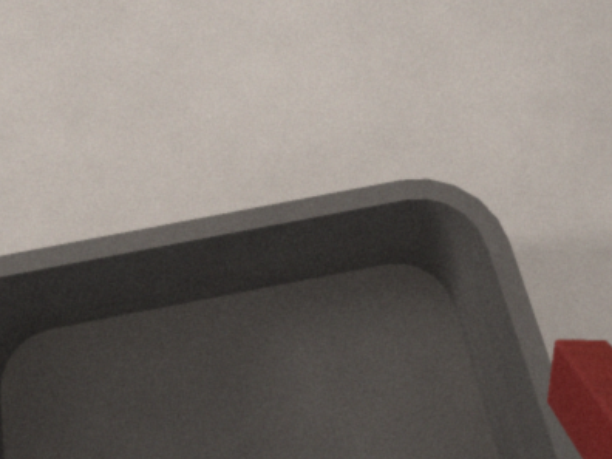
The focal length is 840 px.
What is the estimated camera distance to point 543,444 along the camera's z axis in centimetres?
24.5

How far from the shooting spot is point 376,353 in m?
0.307

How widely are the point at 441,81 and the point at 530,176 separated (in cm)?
5.5

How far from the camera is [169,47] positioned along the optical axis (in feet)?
1.174

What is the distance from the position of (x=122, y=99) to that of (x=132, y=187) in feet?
0.136

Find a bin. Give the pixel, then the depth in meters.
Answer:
[254,387], 0.302 meters

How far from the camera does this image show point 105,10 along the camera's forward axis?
1.197ft

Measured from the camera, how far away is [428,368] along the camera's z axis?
0.305 metres

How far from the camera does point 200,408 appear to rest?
0.298 metres

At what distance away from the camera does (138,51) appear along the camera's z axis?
35.7 centimetres

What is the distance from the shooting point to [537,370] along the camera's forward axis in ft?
0.801

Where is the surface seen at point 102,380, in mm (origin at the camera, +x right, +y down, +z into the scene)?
(-73, 54, 301)

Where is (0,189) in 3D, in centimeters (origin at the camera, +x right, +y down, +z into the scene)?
(-12.3, -1.6, 33.2)
